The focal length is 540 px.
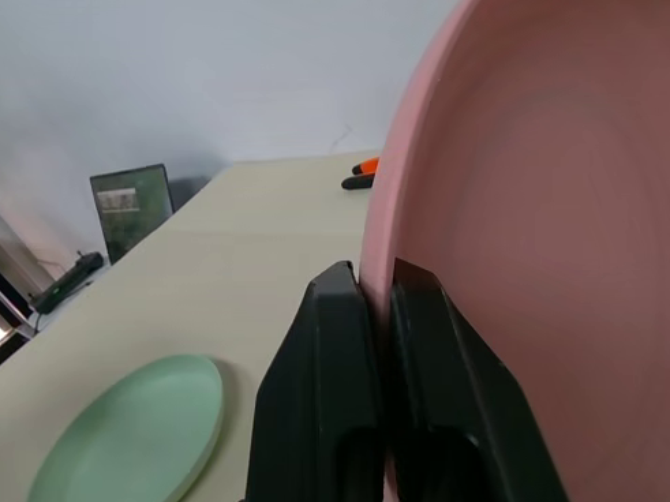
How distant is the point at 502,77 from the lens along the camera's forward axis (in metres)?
0.132

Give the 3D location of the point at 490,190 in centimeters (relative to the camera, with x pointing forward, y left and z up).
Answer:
(13.6, -3.9, 1.5)

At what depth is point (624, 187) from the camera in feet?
0.560

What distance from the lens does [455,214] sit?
0.418 ft

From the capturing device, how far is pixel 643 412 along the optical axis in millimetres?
176

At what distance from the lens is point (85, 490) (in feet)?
1.474

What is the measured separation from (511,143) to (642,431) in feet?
0.340

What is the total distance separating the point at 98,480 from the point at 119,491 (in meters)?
0.034

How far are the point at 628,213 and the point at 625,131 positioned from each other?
2.6cm

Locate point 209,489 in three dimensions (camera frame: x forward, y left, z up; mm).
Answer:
(393, 91, -172)

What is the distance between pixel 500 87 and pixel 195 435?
1.288 feet

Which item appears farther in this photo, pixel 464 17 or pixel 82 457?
pixel 82 457

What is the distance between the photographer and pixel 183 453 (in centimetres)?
43.1

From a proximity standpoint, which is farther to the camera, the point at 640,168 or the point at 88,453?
the point at 88,453

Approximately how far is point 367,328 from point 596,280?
0.119 m

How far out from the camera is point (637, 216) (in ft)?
0.577

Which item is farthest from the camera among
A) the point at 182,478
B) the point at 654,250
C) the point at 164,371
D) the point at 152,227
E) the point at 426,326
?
the point at 152,227

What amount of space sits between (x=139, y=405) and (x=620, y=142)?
1.546ft

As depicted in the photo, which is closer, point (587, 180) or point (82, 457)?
point (587, 180)

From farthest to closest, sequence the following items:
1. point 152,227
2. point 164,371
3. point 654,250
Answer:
point 152,227 → point 164,371 → point 654,250

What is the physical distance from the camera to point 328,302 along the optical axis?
77 mm

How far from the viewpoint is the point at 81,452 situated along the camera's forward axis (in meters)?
0.489

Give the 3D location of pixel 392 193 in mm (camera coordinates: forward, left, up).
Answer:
(82, -9, 9)
